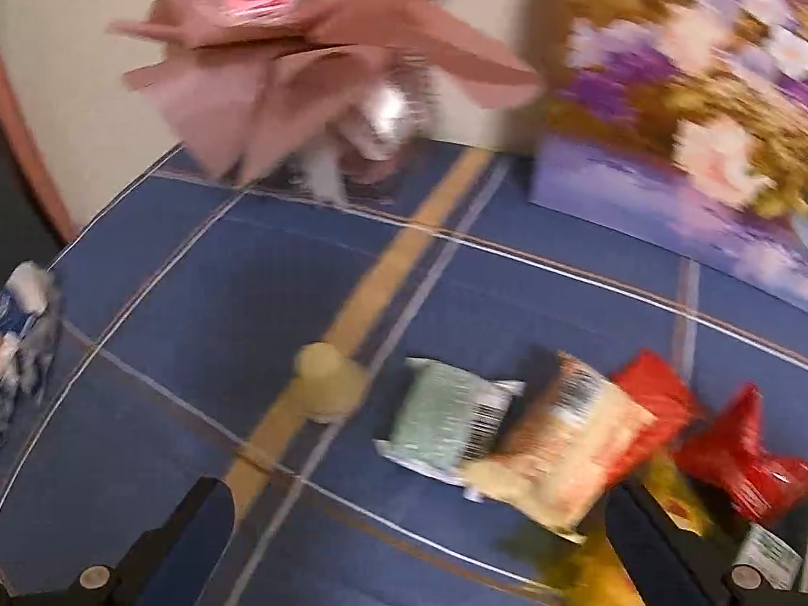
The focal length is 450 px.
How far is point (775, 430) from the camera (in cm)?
24.2
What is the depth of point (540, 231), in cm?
36.4
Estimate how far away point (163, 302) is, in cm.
34.4
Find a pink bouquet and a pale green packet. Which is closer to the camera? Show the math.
Pink bouquet: at (302, 0), depth ~ 18.3 cm
Pale green packet: at (444, 427), depth ~ 23.9 cm
Comparison: 18.3 < 23.9
Closer to the camera: pink bouquet
